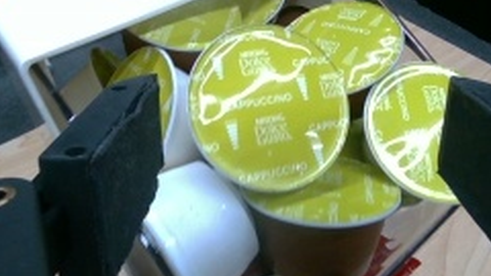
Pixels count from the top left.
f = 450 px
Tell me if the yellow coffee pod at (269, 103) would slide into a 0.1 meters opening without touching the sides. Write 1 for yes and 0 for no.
1
